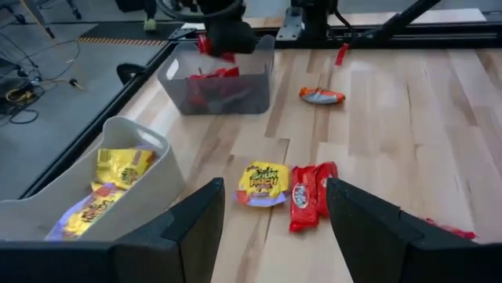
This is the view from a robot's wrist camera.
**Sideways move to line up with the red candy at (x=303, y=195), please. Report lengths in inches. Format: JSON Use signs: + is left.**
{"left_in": -2.1}

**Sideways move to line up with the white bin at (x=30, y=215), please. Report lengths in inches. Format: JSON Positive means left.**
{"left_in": 11.7}

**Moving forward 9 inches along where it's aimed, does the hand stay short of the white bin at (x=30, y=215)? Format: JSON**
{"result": false}

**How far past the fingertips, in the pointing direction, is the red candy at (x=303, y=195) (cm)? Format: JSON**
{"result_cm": 17.9}

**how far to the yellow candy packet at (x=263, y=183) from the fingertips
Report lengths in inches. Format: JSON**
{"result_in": 9.1}

